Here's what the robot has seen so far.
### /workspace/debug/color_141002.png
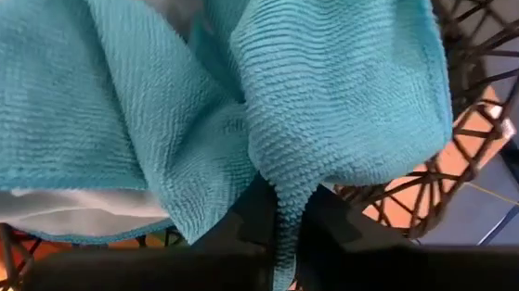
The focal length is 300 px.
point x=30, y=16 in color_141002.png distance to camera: 88 mm
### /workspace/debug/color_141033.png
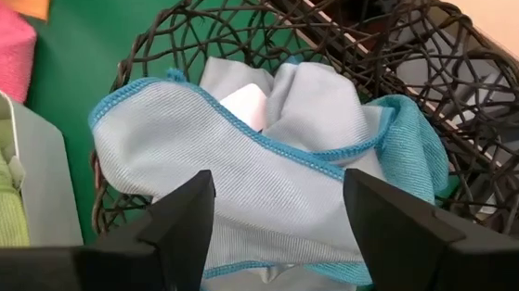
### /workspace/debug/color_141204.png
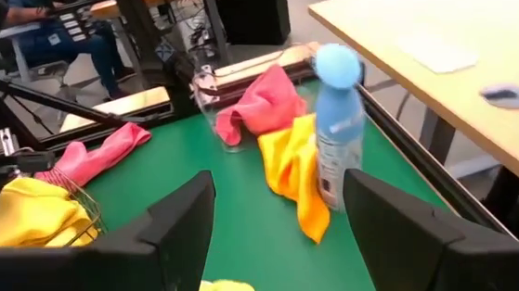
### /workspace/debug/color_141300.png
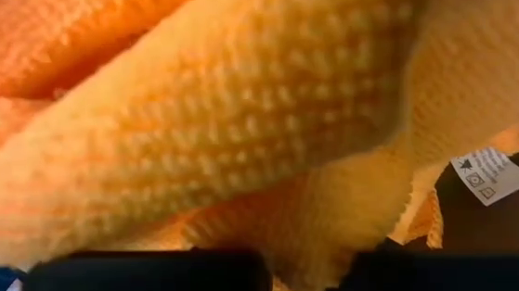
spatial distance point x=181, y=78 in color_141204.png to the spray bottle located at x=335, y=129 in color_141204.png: 409 mm
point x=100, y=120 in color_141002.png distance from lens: 100 mm
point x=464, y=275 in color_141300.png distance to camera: 35 mm
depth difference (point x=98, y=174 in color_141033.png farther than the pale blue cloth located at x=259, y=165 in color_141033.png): 33 mm
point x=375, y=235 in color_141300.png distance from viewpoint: 61 mm
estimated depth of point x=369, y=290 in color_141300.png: 46 mm
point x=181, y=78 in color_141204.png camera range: 648 mm
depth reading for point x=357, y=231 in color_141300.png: 62 mm
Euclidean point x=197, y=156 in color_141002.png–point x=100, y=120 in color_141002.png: 35 mm
